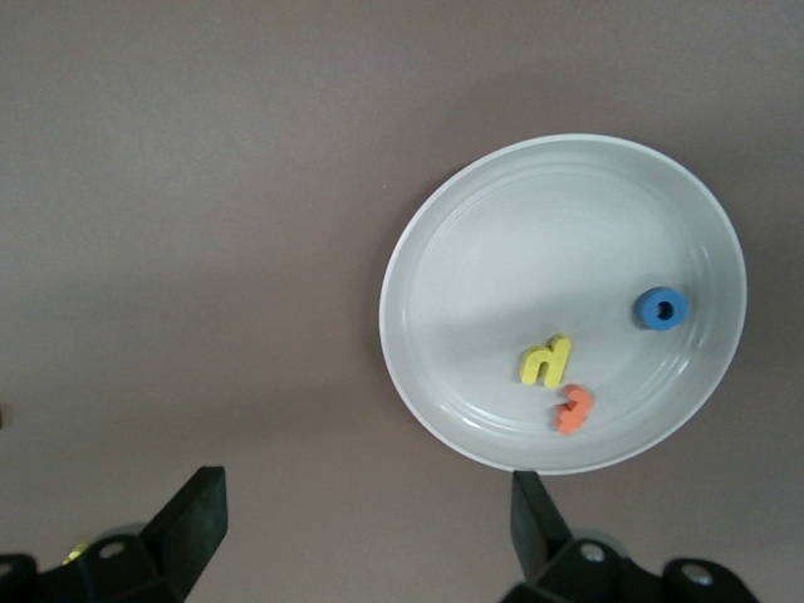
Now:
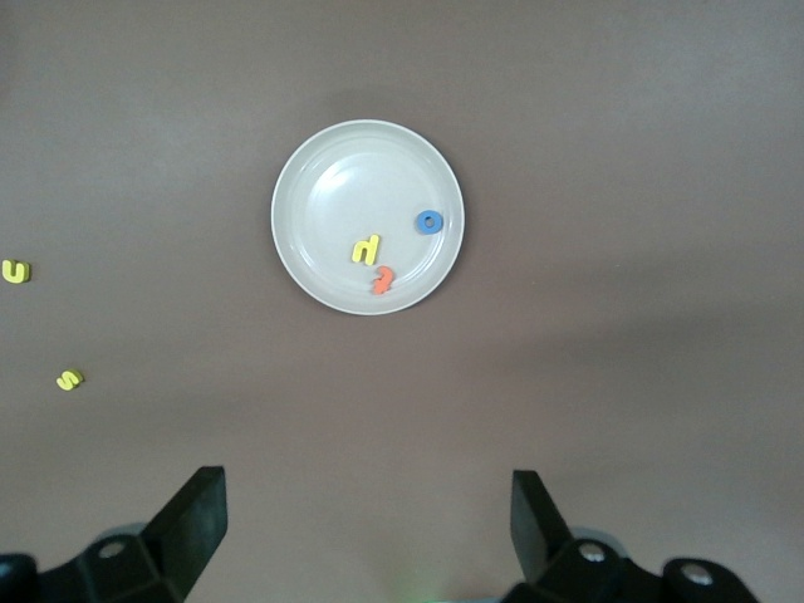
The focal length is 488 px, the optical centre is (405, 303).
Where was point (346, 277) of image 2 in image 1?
[505, 404]
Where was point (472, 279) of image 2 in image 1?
[729, 398]
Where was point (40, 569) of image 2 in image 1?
on the gripper
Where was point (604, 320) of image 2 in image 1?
out of view
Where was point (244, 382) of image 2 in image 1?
[335, 551]
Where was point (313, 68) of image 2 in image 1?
[449, 32]
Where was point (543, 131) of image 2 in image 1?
out of view
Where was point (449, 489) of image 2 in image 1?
out of view
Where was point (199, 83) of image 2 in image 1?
[233, 78]
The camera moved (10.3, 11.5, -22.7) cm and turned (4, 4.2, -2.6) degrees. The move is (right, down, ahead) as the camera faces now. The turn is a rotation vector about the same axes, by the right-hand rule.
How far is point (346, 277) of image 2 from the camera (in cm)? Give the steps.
In image 1: (505, 404)
Lens distortion: small
Without the rotation = (505, 404) rotated by (-4, -4.2, 2.6) degrees = (464, 442)
Parallax in y = 442 - 277 = 165 px
Pixels from centre = 442 - 303 = 139 px
Depth = (focal length × move down - pixels from centre × move ahead) / parallax = (488 × 11.5 - 139 × (-22.7)) / 165 = (5612 - (-3155.3)) / 165 = 8767.3 / 165 = 53.1 cm
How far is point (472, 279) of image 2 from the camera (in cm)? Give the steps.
In image 1: (729, 398)
Lens distortion: small
Without the rotation = (729, 398) rotated by (-4, -4.2, 2.6) degrees = (679, 442)
Parallax in x = 679 - 472 = 207 px
Pixels from centre = 679 - 405 = 274 px
Depth = (focal length × move right - pixels from centre × move ahead) / parallax = (488 × 10.3 - 274 × (-22.7)) / 207 = (5026.4 - (-6219.8)) / 207 = 11246.2 / 207 = 54.3 cm
